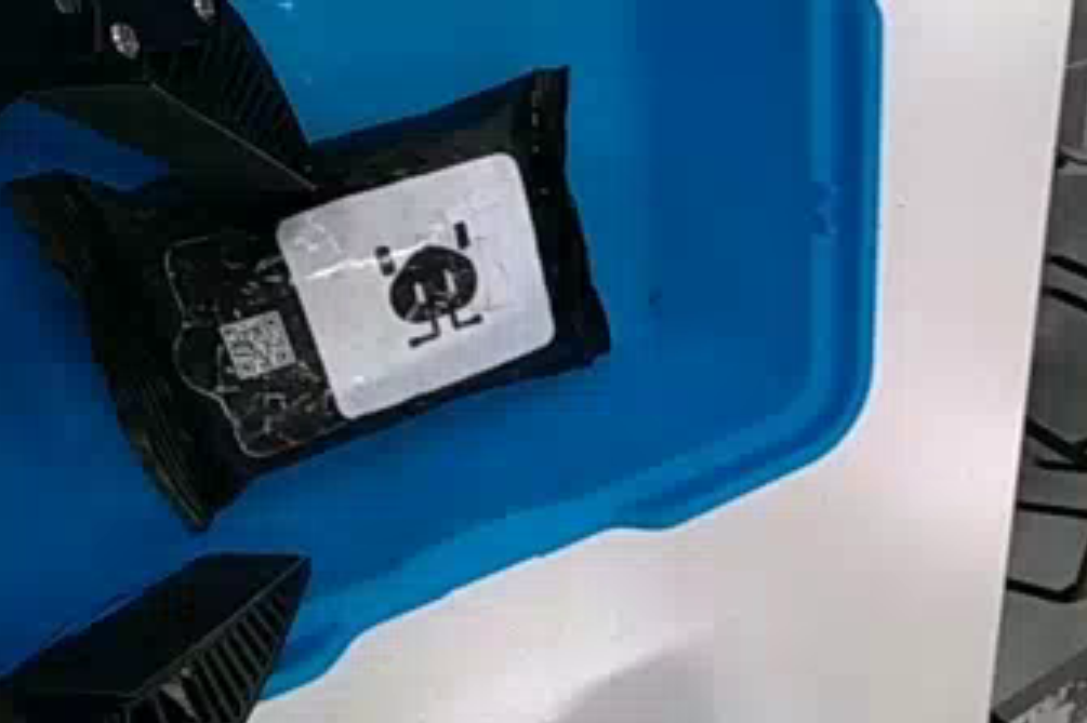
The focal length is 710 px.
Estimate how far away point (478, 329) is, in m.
0.194
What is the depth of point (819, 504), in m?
0.329
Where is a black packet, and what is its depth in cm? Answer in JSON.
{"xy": [306, 316], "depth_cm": 16.9}
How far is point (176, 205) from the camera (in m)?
0.160
